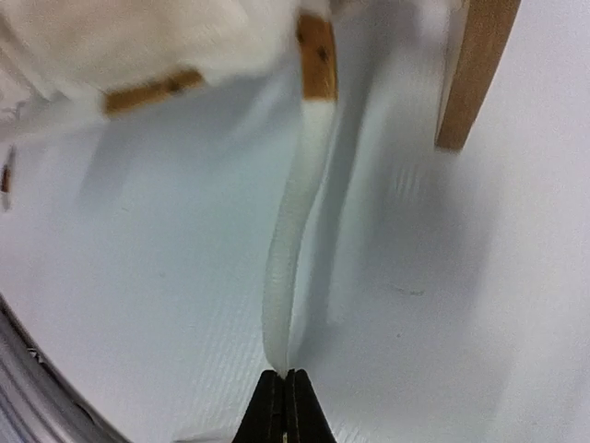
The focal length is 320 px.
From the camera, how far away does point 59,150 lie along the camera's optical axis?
0.21m

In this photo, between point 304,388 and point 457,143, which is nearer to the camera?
point 304,388

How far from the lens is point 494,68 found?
0.07 m

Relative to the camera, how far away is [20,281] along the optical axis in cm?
20.1

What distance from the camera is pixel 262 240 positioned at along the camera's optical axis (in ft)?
0.47

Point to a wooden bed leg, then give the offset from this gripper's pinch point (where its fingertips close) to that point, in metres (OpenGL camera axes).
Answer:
(475, 75), offset (0.057, 0.096, 0.016)

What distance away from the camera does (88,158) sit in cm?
19.8

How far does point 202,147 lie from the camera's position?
16.6 centimetres

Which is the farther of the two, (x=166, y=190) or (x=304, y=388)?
(x=166, y=190)

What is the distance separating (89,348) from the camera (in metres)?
0.16

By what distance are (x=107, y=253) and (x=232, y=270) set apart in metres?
0.09

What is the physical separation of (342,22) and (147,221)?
161 millimetres

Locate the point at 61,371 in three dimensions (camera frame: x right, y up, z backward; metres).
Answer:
(-0.161, -0.106, -0.167)

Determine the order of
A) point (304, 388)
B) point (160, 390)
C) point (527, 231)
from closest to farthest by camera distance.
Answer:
point (304, 388) → point (527, 231) → point (160, 390)

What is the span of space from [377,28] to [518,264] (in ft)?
0.47

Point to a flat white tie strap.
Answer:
(290, 240)

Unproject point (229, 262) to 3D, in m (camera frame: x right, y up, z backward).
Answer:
(-0.028, -0.019, -0.146)

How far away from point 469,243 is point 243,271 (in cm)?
10.0

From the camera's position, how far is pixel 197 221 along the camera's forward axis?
156 mm
